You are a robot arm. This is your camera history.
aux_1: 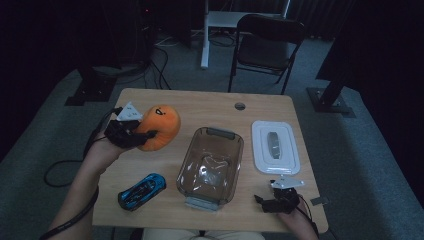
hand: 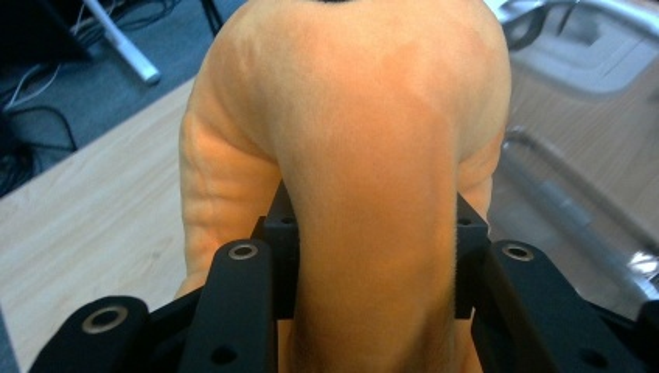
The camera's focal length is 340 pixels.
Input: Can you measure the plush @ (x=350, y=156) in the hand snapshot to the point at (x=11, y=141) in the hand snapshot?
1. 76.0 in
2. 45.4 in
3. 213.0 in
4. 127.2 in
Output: 1
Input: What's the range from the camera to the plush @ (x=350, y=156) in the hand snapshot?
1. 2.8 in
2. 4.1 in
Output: 1
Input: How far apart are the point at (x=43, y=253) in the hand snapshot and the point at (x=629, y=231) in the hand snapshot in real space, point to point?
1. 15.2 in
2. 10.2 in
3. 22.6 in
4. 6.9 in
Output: 3
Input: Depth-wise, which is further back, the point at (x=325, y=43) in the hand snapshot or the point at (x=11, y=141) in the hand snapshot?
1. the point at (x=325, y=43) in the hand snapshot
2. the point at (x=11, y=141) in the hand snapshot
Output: 2
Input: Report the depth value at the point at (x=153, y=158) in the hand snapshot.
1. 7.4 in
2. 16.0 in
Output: 2
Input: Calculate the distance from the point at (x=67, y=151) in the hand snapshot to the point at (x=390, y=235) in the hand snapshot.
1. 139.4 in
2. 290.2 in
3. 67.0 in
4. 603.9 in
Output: 3
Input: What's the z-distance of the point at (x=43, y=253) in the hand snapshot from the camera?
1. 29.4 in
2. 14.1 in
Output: 2
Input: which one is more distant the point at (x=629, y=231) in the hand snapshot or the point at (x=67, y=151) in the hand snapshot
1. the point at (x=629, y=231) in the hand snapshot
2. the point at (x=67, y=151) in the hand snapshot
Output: 2
